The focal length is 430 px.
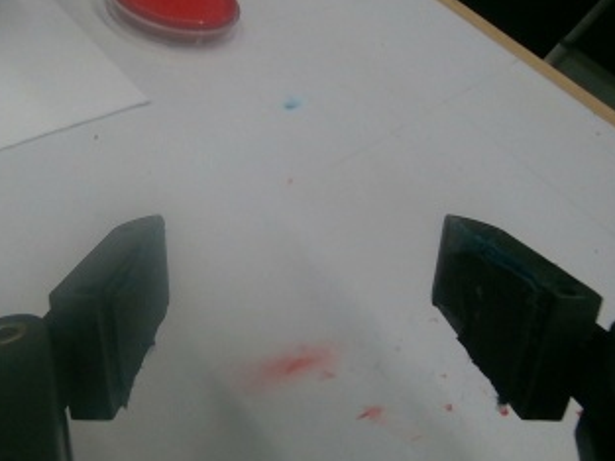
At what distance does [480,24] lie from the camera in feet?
1.550

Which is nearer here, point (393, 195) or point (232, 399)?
point (232, 399)

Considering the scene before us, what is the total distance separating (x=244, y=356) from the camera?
148 mm

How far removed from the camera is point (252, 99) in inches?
9.22

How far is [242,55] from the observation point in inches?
10.05

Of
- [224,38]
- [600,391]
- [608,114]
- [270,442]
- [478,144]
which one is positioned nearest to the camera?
[600,391]

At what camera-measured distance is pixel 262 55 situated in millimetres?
262

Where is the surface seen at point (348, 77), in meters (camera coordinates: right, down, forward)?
(0.026, -0.100, 0.283)

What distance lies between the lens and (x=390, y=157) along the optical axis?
247mm

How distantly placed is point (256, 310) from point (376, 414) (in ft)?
0.184

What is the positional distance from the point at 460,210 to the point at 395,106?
0.084 meters

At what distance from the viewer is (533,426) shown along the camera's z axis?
6.89 inches

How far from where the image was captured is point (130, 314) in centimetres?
7.2

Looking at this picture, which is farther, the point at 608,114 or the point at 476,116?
the point at 608,114

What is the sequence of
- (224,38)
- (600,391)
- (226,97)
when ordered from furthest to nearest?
(224,38), (226,97), (600,391)

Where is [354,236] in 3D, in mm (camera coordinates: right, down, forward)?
(21, 3, 201)

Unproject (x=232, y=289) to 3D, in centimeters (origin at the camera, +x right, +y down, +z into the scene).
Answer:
(-2.9, 2.3, 16.1)

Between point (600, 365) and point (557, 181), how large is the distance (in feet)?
0.856

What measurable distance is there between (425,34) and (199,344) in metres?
0.330

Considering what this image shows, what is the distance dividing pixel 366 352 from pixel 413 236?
0.072 meters

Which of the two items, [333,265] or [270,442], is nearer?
[270,442]

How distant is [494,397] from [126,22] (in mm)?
261

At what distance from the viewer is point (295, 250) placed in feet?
0.603
